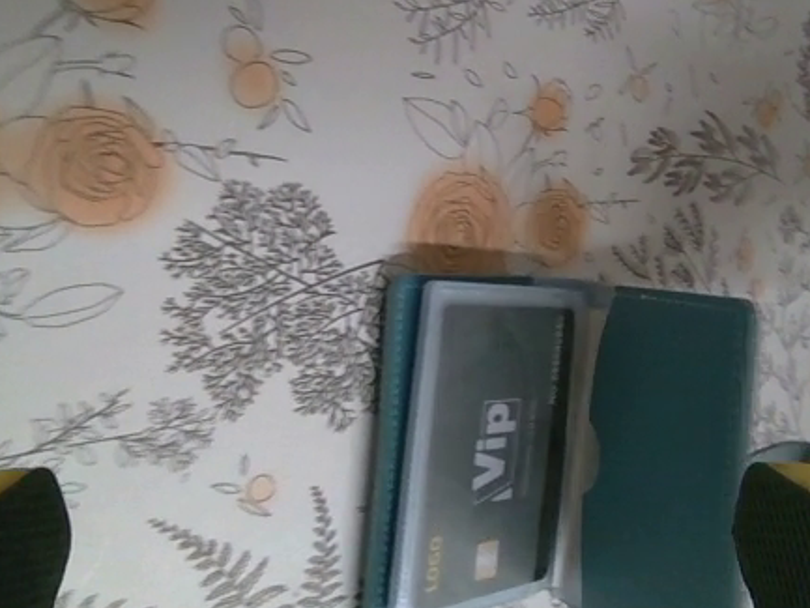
Which side would I find the grey card located at (492, 477) on relative to my fingers, left or right? right
The grey card located at (492, 477) — depth (millimetres)? Roughly 218 mm.
